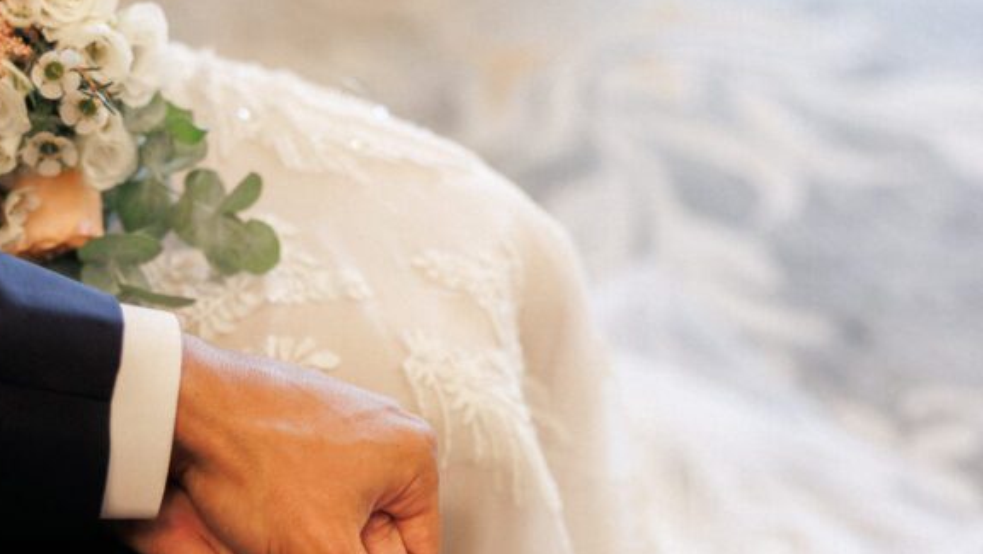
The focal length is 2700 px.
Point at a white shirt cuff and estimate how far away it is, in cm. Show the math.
Location: (142, 415)
Opposite edges: (130, 519), (155, 309)
Size in pixels = √((155 - 130)² + (519 - 309)²) = 211 px
Real size ≈ 7.5 cm
Depth = focal length · real size / size in pixels = 2700 · 7.5 / 211 = 96.0 cm
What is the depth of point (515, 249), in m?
1.129
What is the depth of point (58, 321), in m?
0.945
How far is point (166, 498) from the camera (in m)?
0.984
